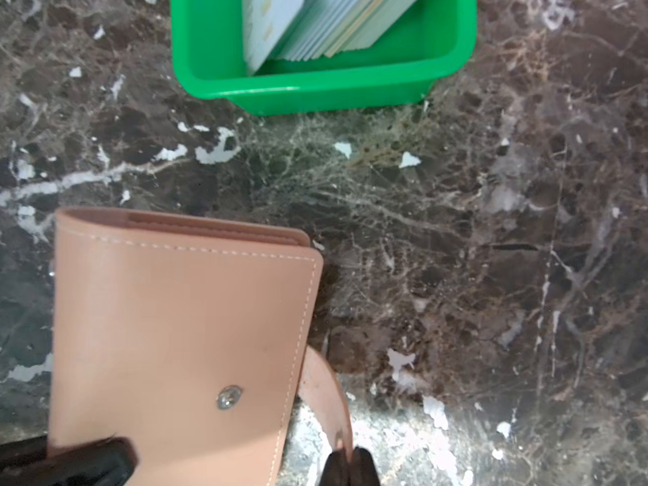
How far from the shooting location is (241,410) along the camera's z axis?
12.2 centimetres

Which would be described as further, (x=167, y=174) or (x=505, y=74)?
(x=167, y=174)

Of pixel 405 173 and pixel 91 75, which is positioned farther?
pixel 91 75

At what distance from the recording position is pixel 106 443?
10.8 cm

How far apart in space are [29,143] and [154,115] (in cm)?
6.7

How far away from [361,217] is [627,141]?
10.7cm

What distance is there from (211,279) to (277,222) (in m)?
0.054

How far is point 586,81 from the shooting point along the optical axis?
13.2cm

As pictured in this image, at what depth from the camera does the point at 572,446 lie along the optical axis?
0.124 m

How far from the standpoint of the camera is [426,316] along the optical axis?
0.138 m

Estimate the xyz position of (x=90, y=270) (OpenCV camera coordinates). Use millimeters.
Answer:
(-62, 7, 94)

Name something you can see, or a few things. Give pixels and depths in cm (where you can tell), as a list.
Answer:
- snap strap (327, 395)
- tan card holder (179, 353): 10.7 cm
- credit cards (321, 9): 12.0 cm
- green tray (315, 87): 11.0 cm

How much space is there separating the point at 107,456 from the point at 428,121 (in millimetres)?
161

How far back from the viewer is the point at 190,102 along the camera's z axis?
0.163 meters

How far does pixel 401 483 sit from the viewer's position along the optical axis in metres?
0.136

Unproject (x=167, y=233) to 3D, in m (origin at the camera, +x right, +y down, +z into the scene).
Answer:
(-0.043, -0.002, 0.097)

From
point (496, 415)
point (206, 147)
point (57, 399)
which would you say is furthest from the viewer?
point (206, 147)

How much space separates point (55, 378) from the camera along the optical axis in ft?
0.334
